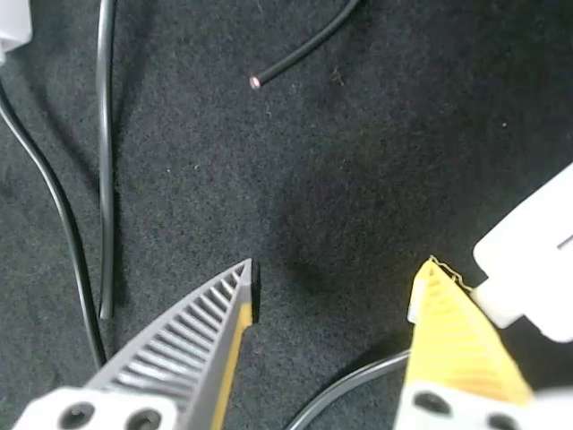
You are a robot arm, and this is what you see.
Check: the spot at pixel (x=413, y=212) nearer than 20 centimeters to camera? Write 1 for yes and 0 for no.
1
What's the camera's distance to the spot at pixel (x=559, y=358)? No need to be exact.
12 centimeters
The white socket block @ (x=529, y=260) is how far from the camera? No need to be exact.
10 centimeters
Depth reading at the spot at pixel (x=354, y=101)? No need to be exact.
13 centimeters
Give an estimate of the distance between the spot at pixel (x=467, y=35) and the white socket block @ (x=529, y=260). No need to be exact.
7 centimeters
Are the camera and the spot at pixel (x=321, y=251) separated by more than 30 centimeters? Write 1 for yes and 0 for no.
0
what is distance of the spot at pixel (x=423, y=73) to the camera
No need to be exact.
12 centimeters
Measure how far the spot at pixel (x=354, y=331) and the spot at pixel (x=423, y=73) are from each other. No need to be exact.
8 centimeters
